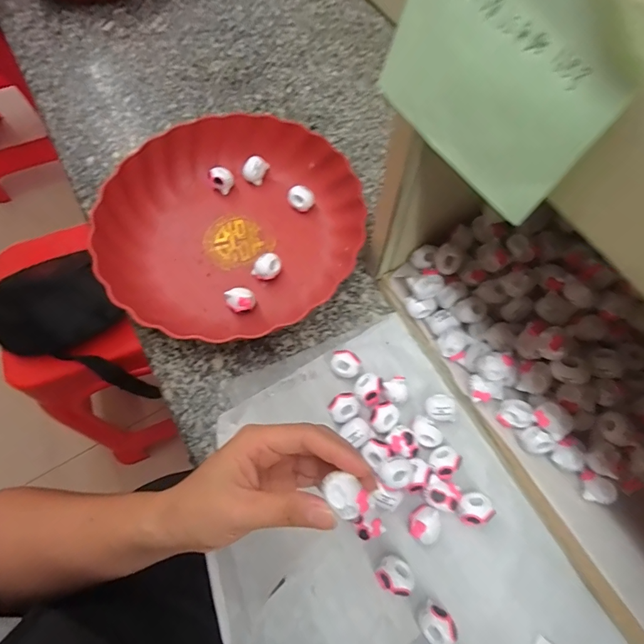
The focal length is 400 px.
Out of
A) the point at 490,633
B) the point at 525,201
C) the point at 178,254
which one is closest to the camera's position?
the point at 525,201

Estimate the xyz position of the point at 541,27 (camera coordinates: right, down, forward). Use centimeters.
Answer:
(7.2, -9.7, 13.2)

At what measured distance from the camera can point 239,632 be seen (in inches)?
10.67

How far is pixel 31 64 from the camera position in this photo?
0.538 meters

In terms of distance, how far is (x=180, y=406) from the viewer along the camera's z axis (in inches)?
13.60

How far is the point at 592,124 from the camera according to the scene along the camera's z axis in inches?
5.14

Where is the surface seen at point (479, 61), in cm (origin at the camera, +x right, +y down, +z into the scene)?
(6.0, -9.9, 15.3)

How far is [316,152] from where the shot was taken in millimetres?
416

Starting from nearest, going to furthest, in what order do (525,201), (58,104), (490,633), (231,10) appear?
(525,201) < (490,633) < (58,104) < (231,10)

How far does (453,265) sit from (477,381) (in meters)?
0.095

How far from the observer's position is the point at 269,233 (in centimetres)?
41.6

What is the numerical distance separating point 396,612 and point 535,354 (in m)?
0.211

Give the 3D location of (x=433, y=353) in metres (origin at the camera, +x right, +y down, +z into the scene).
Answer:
(0.096, 0.027, 0.347)

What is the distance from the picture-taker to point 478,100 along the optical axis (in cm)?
15.9

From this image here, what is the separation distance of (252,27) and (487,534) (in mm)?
657

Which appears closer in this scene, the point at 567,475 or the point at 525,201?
the point at 525,201

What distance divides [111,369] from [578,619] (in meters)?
0.643

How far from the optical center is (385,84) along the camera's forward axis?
0.634 ft

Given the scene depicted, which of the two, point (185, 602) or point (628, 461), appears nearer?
point (628, 461)

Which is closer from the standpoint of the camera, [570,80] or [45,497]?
[570,80]

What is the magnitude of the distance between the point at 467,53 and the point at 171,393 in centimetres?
31.6

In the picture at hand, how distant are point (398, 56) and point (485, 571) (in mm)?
330

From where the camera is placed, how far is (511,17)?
0.453 ft
